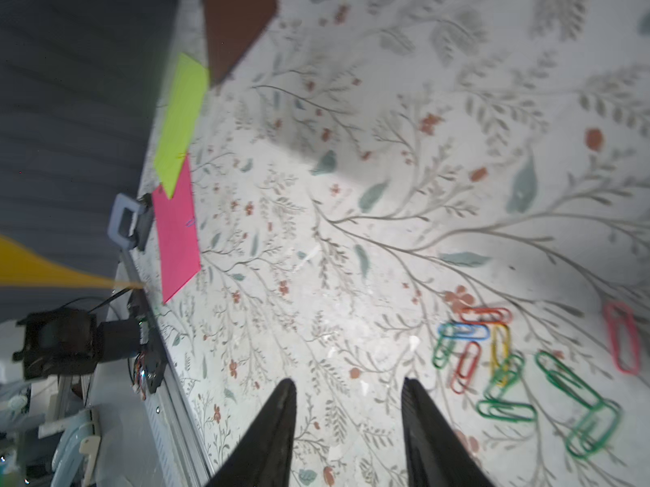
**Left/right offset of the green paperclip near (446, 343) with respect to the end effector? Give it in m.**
0.054 meters to the right

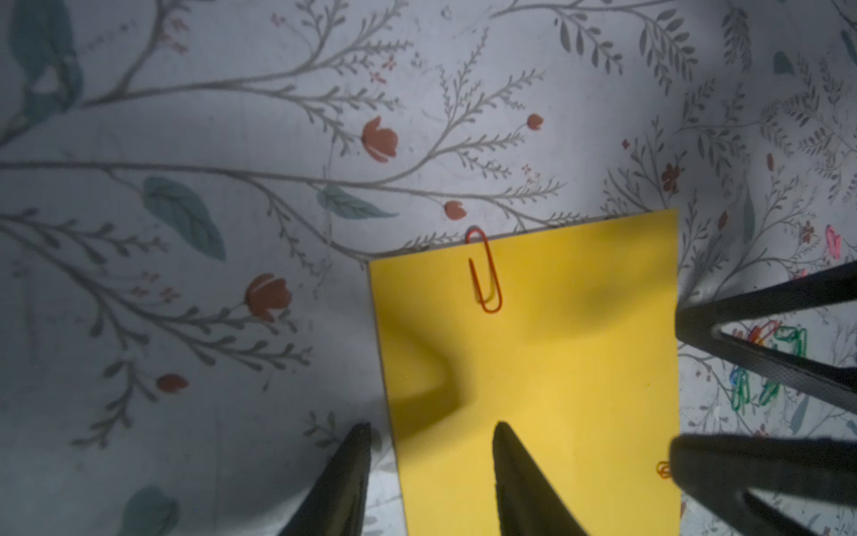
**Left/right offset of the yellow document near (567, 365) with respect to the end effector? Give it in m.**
0.059 meters to the right

